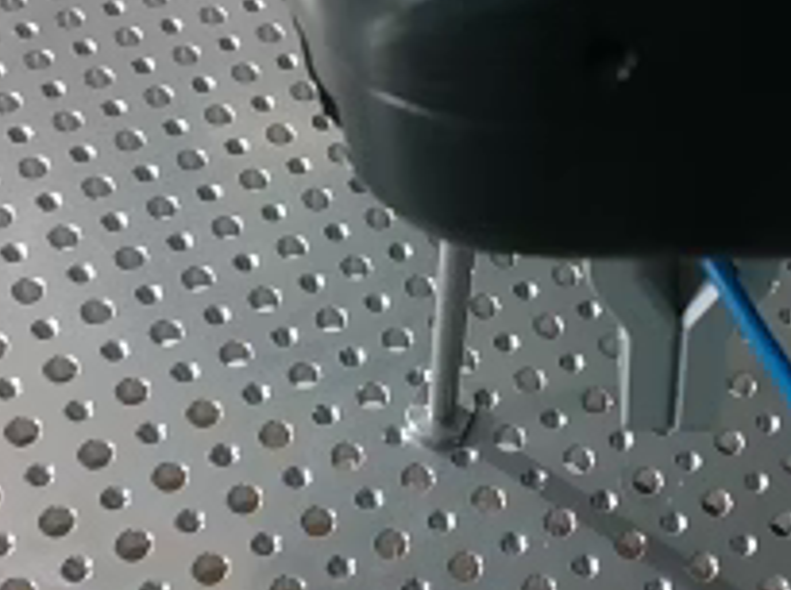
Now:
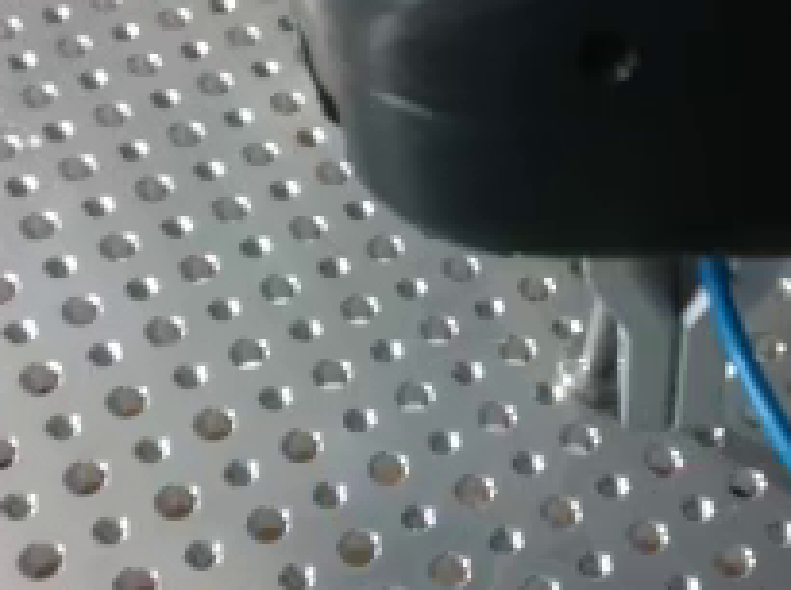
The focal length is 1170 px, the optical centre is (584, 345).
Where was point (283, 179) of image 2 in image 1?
[208, 195]
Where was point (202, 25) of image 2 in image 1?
[153, 50]
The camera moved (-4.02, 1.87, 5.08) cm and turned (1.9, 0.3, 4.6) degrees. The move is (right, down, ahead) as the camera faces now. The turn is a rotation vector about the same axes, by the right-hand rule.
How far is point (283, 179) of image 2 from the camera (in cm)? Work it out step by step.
Same point in image 1: (208, 195)
Lens distortion: small
Without the rotation = (208, 195) rotated by (-1.9, -0.3, -4.6) degrees = (193, 265)
Disparity in x = 193 - 283 = -90 px
Pixels from centre = 193 - 584 = -391 px
Depth = (focal length * move right - pixels from centre * move ahead) / disparity = (1170 * (-4.02) - (-391) * 5.08) / (-90) = (-4703.4 - (-1986.28)) / (-90) = -2717.12 / (-90) = 30.2 cm
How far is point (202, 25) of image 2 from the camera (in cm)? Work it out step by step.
Same point in image 1: (153, 50)
Lens distortion: small
Without the rotation = (153, 50) rotated by (-1.9, -0.3, -4.6) degrees = (129, 126)
Disparity in y = 126 - 25 = 101 px
Pixels from centre = 126 - 345 = -219 px
Depth = (focal length * move down - pixels from centre * move ahead) / disparity = (1170 * 1.87 - (-219) * 5.08) / 101 = (2187.9 - (-1112.52)) / 101 = 3300.42 / 101 = 32.7 cm
